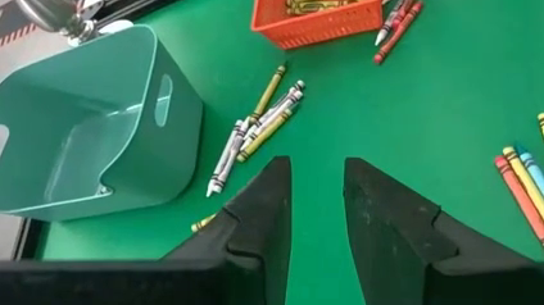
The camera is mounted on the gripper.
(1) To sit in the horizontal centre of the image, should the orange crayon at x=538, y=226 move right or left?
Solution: left
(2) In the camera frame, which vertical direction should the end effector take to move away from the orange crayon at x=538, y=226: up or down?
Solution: up
